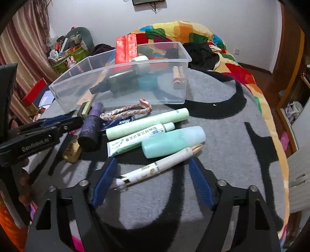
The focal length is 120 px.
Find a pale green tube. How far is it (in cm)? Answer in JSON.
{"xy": [147, 124], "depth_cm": 14.1}
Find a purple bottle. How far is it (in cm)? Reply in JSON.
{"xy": [91, 126], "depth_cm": 13.7}
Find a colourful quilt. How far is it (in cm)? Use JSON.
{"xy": [193, 31], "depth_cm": 58.3}
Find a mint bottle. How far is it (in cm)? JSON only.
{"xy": [172, 141], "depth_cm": 12.1}
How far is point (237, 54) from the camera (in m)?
1.244
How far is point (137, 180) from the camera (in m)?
0.104
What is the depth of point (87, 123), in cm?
13.9
